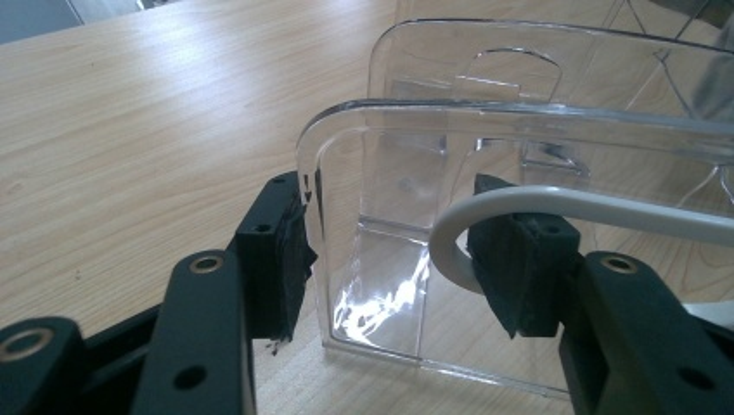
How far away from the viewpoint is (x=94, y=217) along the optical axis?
22.4 centimetres

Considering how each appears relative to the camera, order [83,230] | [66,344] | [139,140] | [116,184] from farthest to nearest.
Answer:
[139,140], [116,184], [83,230], [66,344]

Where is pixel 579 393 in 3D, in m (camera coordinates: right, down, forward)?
(0.038, 0.034, 0.067)

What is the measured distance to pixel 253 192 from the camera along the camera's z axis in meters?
0.240

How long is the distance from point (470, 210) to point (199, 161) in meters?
0.218

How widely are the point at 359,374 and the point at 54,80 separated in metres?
0.340

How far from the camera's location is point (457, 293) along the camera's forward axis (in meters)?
0.201

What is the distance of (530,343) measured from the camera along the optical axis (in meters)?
0.186

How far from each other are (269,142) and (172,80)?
0.119 metres

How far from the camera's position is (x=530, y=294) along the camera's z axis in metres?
0.080

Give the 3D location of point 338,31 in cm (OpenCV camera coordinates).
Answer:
(-2.8, -17.4, 37.1)

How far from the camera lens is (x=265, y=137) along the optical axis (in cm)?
27.3

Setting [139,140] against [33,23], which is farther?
[33,23]

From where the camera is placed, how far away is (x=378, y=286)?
0.201 metres

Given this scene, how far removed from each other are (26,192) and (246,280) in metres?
0.245

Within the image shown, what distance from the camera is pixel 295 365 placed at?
0.176 meters

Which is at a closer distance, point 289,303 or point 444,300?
point 289,303
